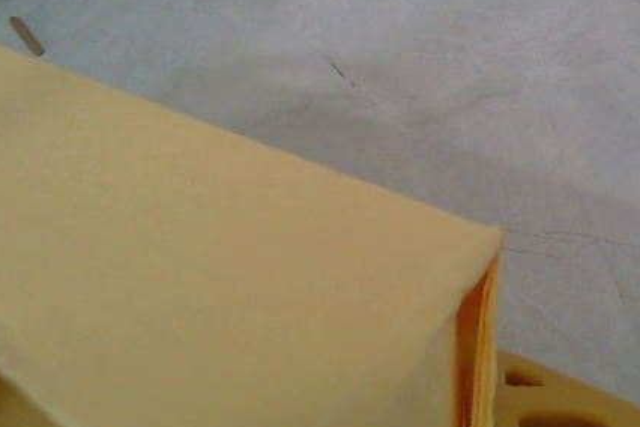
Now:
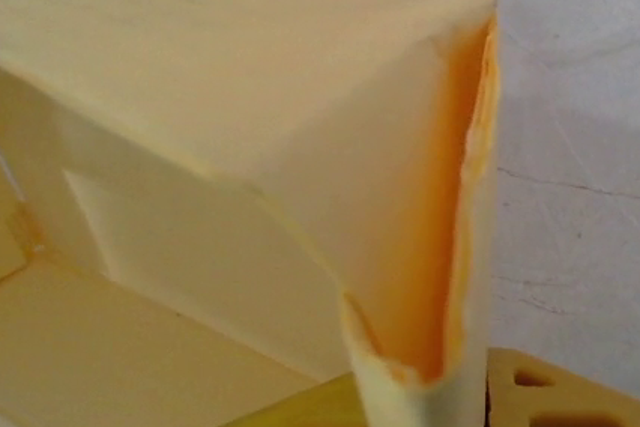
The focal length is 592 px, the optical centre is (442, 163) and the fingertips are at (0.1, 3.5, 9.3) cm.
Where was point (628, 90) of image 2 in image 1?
[480, 144]
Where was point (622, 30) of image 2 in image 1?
[472, 85]
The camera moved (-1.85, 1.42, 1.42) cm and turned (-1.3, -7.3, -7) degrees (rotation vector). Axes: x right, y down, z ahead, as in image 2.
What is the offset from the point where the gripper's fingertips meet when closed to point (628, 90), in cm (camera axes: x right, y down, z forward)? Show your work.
Match in image 1: (480, 144)
Lens distortion: small
With the camera's turn undone = (480, 144) rotated by (1.3, 7.3, 7) degrees = (560, 140)
Parallax in x = 560 - 628 = -68 px
Pixels from centre = 560 - 442 = 118 px
Depth = (focal length * move right - pixels from centre * move ahead) / parallax = (592 * (-1.85) - 118 * 1.42) / (-68) = (-1095.2 - 167.56) / (-68) = -1262.76 / (-68) = 18.6 cm
Right of the camera = (x - centre x) * depth / focal length = (628 - 442) * 18.6 / 592 = 5.8 cm
Down from the camera = (y - centre y) * depth / focal length = (90 - 163) * 18.6 / 592 = -2.3 cm
Offset = (right, down, depth) - fingertips = (5.8, -2.3, 18.6) - (0.1, 3.5, 9.3) = (5.7, -5.8, 9.3) cm
Between the fingers? no
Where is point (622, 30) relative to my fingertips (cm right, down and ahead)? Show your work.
Match in image 1: (472, 85)
Lens distortion: small
With the camera's turn undone = (472, 85) rotated by (1.3, 7.3, 7) degrees = (559, 79)
Parallax in x = 559 - 622 = -63 px
Pixels from centre = 559 - 442 = 117 px
Depth = (focal length * move right - pixels from centre * move ahead) / parallax = (592 * (-1.85) - 117 * 1.42) / (-63) = (-1095.2 - 166.14) / (-63) = -1261.34 / (-63) = 20.0 cm
Right of the camera = (x - centre x) * depth / focal length = (622 - 442) * 20.0 / 592 = 6.1 cm
Down from the camera = (y - centre y) * depth / focal length = (30 - 163) * 20.0 / 592 = -4.5 cm
Offset = (right, down, depth) - fingertips = (6.1, -4.5, 20.0) - (0.1, 3.5, 9.3) = (6.0, -8.0, 10.7) cm
Between the fingers? no
